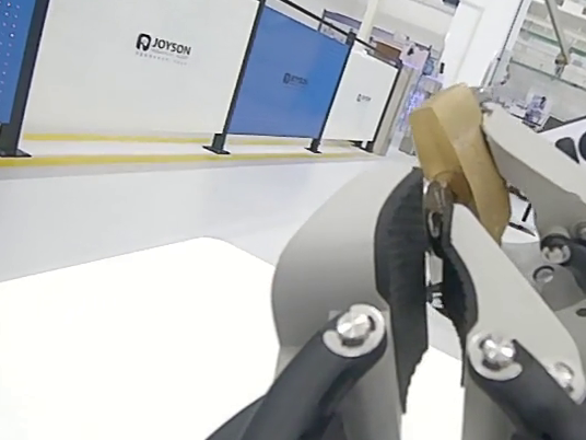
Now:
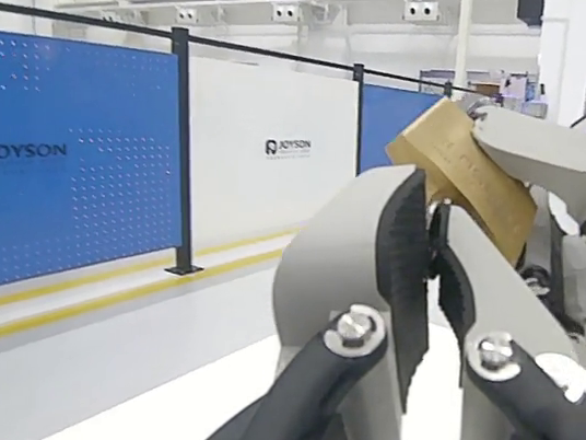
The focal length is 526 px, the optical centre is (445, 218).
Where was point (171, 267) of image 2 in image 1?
out of view
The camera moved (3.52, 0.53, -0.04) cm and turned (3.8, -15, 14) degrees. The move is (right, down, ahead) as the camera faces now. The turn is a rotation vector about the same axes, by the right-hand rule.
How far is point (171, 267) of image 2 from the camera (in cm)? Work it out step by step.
In image 1: out of view, so can't triangulate
Depth by eye ≈ 248.6 cm
